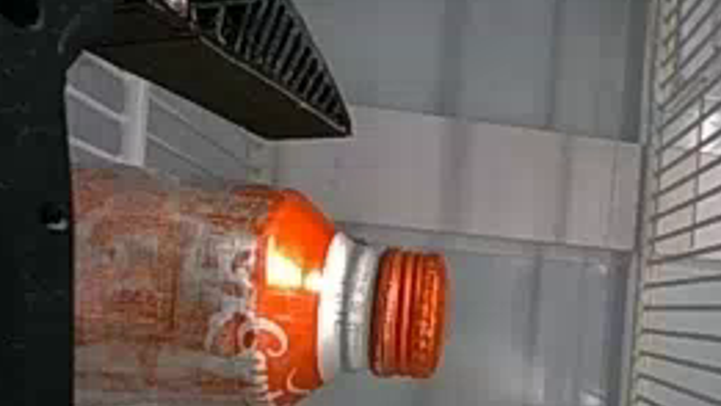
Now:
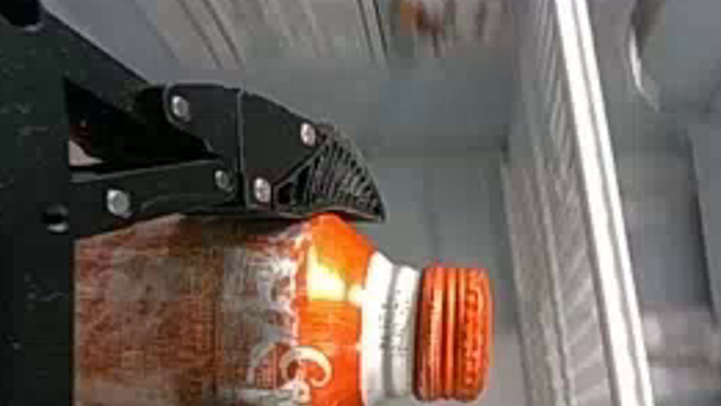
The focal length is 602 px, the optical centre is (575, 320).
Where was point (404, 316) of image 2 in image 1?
moved
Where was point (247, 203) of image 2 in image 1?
moved
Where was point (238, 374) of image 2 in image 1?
moved
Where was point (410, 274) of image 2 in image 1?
moved
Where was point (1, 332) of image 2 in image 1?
on the gripper
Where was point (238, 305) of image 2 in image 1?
moved
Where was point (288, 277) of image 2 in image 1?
moved
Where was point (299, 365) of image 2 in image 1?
moved
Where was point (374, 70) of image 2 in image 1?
out of view
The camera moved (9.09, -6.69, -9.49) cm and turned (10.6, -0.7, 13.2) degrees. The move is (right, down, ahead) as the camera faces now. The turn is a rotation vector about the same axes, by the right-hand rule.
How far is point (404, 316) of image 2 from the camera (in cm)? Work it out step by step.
In image 1: it moved, so can't triangulate
Depth by eye: about 16.1 cm
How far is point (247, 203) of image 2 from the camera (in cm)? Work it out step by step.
In image 1: it moved, so can't triangulate
Depth by eye: about 12.9 cm
